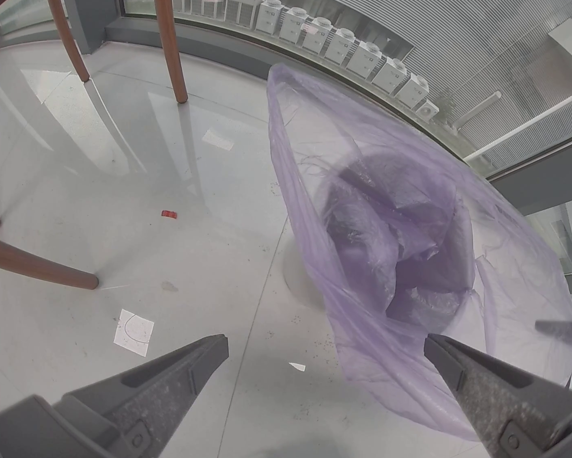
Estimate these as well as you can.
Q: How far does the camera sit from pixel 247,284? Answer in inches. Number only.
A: 14.5
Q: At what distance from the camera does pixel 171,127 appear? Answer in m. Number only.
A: 0.405
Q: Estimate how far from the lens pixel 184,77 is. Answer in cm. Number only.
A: 44.3
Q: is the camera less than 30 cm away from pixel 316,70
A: Nope
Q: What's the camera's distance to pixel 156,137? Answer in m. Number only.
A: 0.393
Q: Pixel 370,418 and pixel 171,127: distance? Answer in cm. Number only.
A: 76.5
